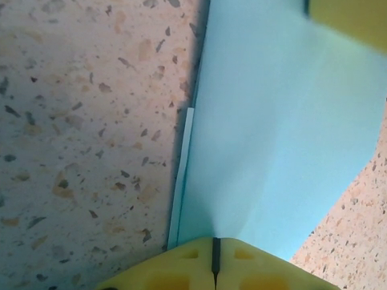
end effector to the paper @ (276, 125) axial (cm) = 2.5
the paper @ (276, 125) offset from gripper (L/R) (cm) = right 1.9
